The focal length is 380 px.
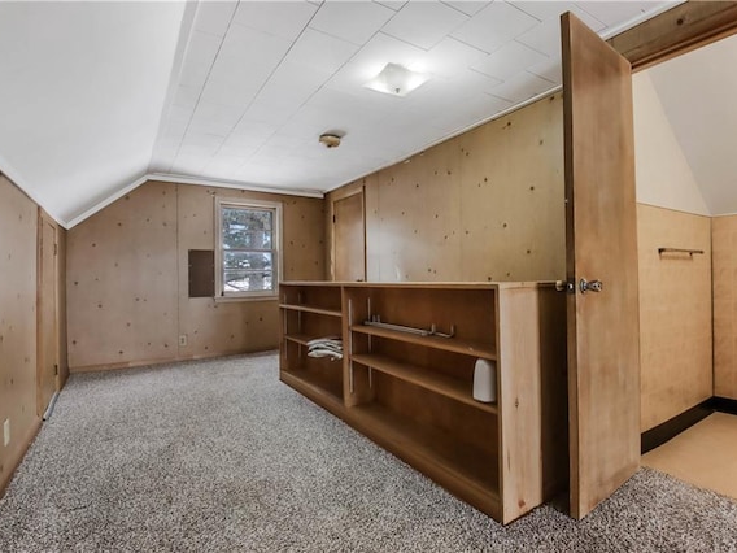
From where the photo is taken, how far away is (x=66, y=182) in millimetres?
3013

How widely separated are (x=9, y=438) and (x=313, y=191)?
448 cm

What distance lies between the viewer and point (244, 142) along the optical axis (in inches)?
147

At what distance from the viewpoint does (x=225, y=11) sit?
188 cm

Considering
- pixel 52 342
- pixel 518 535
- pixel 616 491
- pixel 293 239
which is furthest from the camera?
pixel 293 239

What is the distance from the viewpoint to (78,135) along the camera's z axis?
2376 millimetres

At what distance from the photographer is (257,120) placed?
322 centimetres

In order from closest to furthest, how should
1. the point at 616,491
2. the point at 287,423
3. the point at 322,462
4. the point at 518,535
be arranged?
the point at 518,535 < the point at 616,491 < the point at 322,462 < the point at 287,423

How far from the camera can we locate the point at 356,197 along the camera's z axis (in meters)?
5.22

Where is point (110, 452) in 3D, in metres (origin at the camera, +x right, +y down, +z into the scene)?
(-1.57, 1.07, 2.37)

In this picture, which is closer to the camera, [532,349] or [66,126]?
[532,349]

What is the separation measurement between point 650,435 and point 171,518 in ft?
8.88

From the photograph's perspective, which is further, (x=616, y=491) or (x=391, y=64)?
(x=391, y=64)

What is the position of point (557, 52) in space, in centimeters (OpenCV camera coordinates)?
(112, -133, 223)

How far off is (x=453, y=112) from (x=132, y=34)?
220cm

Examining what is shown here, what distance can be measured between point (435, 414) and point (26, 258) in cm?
287

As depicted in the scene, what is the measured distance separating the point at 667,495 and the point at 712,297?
2.01 meters

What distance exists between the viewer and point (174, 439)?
2.54 metres

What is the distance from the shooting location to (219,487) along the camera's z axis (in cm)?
194

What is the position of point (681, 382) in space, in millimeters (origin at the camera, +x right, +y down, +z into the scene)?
(2193, 739, 2595)

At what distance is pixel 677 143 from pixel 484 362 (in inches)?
85.0

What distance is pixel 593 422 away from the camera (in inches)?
64.7

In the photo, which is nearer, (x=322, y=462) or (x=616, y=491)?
(x=616, y=491)
